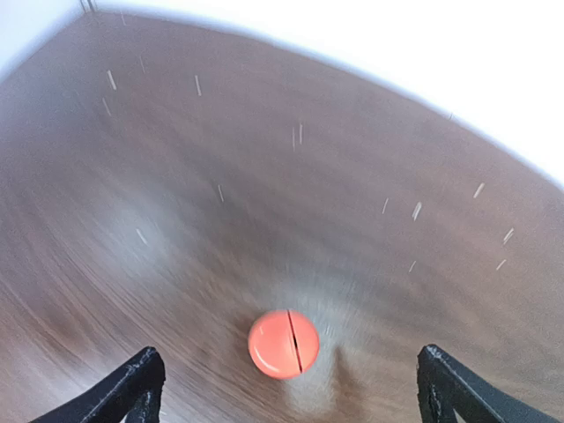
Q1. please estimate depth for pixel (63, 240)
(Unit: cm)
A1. It's 23.4cm away.

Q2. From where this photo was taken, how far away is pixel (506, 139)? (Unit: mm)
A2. Close to 310mm.

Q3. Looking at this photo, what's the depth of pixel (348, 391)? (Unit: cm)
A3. Looks like 19.4cm.

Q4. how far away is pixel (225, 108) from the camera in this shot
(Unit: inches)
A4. Roughly 11.8in from the viewpoint.

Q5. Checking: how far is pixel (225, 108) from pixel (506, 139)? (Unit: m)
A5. approx 0.352m

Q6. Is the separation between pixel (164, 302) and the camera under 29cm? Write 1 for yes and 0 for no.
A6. 1

